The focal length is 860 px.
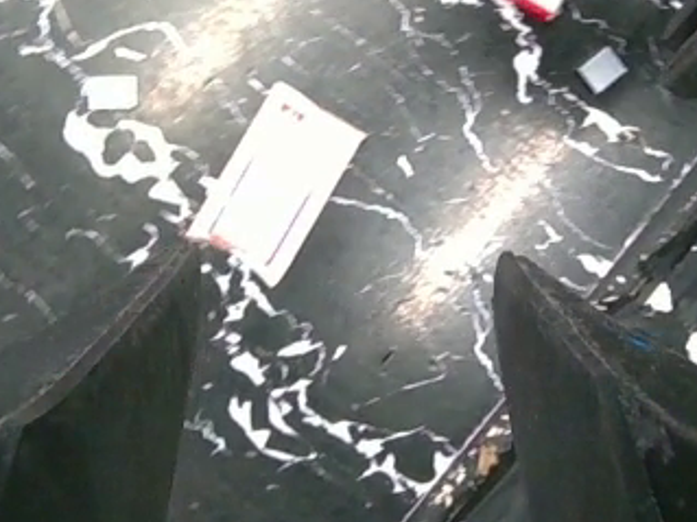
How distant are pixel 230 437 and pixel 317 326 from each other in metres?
0.056

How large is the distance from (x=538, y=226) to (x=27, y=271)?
20.0 cm

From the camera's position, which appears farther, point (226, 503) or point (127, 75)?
point (226, 503)

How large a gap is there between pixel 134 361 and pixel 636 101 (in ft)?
0.923

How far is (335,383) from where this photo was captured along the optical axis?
345mm

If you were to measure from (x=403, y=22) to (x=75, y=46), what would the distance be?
127 millimetres

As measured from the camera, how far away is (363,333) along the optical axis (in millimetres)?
343

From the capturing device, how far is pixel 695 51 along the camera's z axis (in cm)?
22.4

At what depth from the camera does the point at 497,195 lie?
33.9 centimetres

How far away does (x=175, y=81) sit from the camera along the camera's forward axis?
1.067 ft

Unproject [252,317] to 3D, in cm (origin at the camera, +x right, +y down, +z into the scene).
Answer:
(-3.7, 2.1, 34.0)

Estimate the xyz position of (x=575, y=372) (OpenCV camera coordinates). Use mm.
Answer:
(25, 12, 95)

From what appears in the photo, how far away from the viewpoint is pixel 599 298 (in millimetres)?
350

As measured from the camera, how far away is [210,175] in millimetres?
331

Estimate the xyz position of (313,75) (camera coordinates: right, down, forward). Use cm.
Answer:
(-1.4, -7.2, 32.8)

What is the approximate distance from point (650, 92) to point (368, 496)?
0.647ft

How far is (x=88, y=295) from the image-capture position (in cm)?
33.4

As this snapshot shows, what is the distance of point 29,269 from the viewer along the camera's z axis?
1.088 feet

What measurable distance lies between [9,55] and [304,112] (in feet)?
0.377

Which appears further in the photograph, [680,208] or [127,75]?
[680,208]
